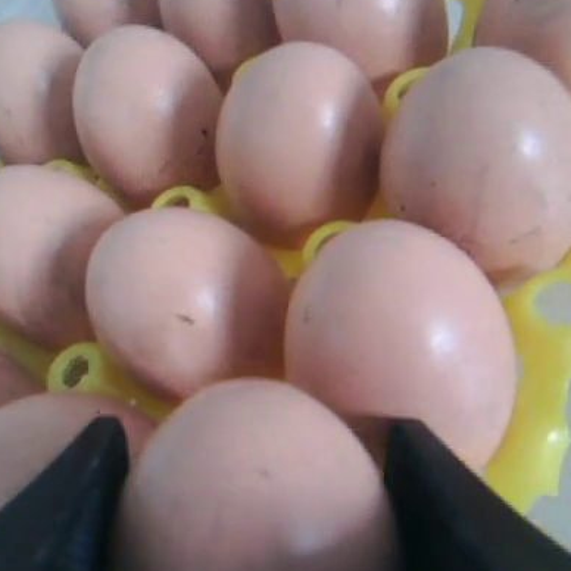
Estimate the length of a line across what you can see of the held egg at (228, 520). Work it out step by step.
Real size ~ 3.7 cm
Edge pixels: (118, 520), (392, 520)
Apparent size = 392 - 118 = 274 px
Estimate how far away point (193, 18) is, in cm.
21.1
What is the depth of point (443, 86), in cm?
14.6
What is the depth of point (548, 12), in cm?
16.0
